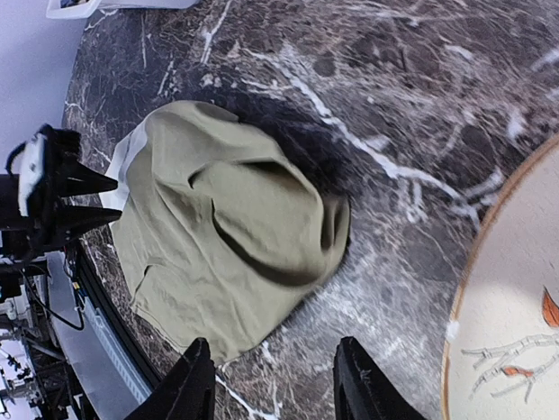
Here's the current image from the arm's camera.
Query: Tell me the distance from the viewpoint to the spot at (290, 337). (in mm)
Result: Maybe 201mm.
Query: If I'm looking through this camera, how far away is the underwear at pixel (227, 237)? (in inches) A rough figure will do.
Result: Maybe 9in.
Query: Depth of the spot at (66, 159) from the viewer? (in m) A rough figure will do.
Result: 0.19m.
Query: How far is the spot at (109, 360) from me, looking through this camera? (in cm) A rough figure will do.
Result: 43cm, roughly.
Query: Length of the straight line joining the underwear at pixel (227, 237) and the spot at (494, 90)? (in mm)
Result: ~194mm
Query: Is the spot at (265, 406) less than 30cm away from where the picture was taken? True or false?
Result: True
